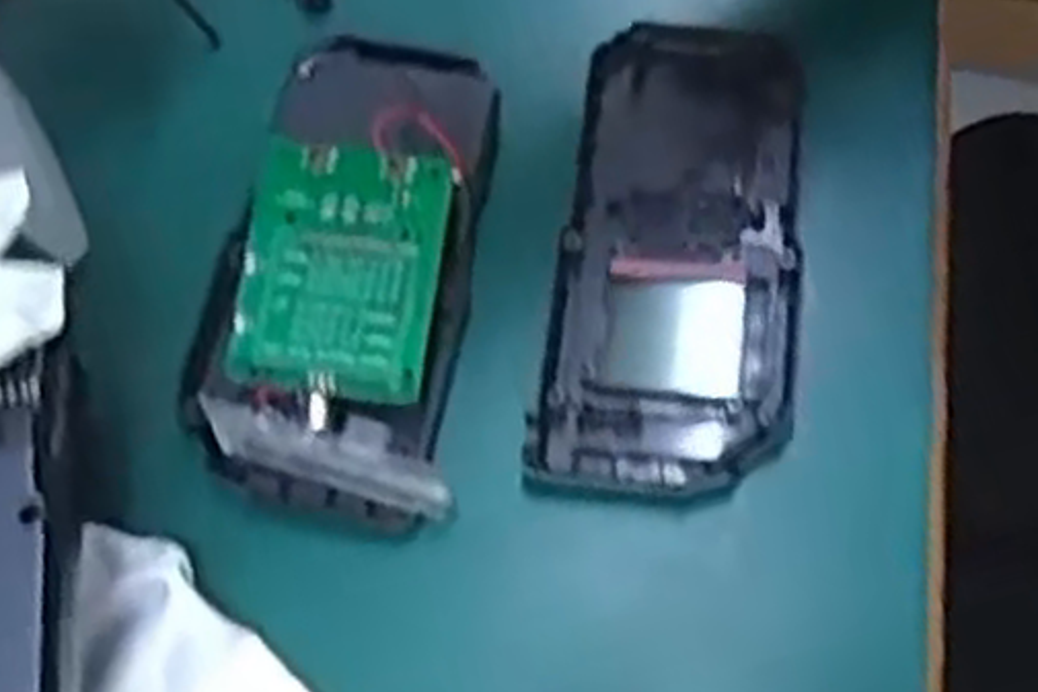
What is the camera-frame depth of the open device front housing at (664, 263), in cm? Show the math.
Opposite edges: (700, 27), (652, 498)
Real size parallel to the image plane ≈ 11.4 cm
Size in the image = √((700 − 652)² + (498 − 27)²) = 473 px
Focal length ≈ 1550 px
Distance = focal length × real size ÷ size in the image = 1550 × 11.4 ÷ 473 = 37.4 cm
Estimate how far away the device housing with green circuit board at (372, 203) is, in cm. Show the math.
Opposite edges: (363, 37), (303, 512)
Real size parallel to the image plane ≈ 11.1 cm
Size in the image = √((363 − 303)² + (512 − 37)²) = 479 px
Distance = focal length × real size ÷ size in the image = 1550 × 11.1 ÷ 479 = 35.9 cm
